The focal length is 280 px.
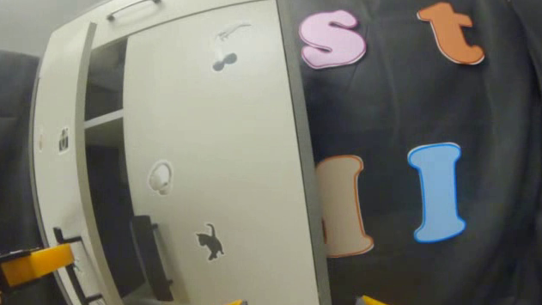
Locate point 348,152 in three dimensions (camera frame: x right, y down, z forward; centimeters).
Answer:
(21.0, -0.3, 73.5)

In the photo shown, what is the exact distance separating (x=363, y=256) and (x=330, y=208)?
0.195 metres

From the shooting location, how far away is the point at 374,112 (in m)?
0.723

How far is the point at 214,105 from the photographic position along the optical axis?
38.0 centimetres

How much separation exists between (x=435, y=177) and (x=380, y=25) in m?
0.557

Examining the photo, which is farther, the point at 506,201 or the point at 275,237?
the point at 506,201

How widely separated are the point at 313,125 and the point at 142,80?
490mm

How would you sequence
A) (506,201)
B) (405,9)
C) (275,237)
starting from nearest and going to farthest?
(275,237) < (506,201) < (405,9)

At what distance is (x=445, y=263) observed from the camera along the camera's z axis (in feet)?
2.124

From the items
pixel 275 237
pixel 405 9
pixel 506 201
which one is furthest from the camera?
pixel 405 9

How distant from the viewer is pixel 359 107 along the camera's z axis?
29.00 inches

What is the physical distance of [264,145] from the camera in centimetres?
36.4

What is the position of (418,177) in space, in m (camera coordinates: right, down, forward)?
(0.401, 0.068, 0.675)

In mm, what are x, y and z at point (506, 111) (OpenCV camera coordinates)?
(677, -171, 592)

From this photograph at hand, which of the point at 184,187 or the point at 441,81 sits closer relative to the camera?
the point at 184,187

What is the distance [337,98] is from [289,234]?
1.740 ft

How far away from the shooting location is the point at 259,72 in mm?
374

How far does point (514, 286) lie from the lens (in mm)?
585

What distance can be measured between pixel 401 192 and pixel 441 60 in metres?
0.462

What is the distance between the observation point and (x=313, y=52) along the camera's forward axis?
78.9 cm

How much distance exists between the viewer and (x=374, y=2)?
30.46 inches

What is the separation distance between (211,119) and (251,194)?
12.9cm
